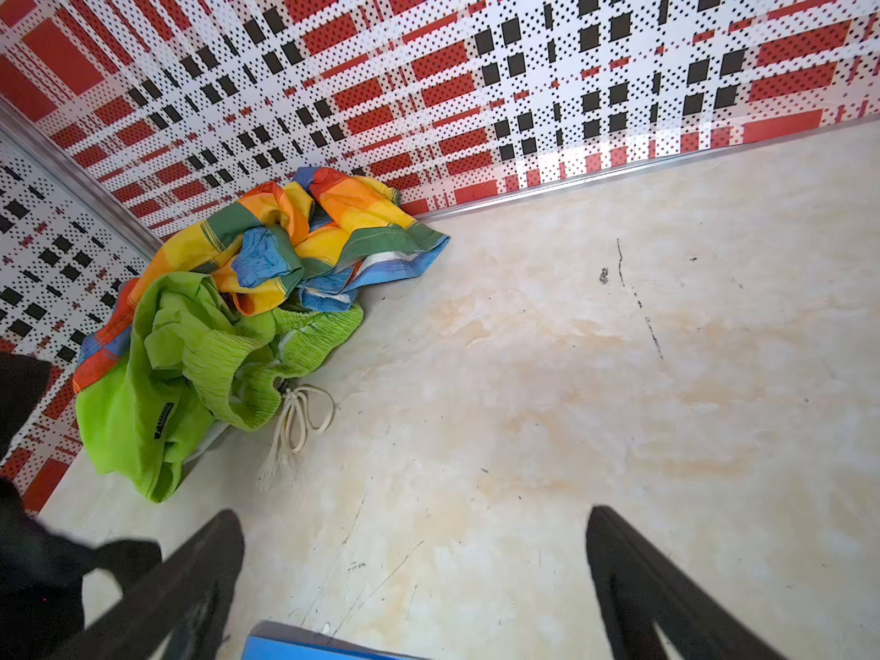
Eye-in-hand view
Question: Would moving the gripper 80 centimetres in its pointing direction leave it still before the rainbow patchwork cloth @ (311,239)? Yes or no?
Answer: no

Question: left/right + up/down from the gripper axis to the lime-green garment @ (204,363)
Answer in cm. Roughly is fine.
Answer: left 20 centimetres, then down 10 centimetres

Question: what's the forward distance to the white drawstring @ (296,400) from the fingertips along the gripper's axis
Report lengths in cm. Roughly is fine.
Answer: 28 centimetres

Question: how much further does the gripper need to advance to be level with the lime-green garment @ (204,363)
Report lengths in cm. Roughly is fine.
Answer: 24 centimetres

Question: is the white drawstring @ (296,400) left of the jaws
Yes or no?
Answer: yes

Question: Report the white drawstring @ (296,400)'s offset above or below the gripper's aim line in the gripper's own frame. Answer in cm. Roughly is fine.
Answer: down 18 centimetres

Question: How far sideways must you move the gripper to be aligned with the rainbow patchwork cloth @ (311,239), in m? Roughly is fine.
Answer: left 0.13 metres

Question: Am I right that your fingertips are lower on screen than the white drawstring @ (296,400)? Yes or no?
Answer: yes

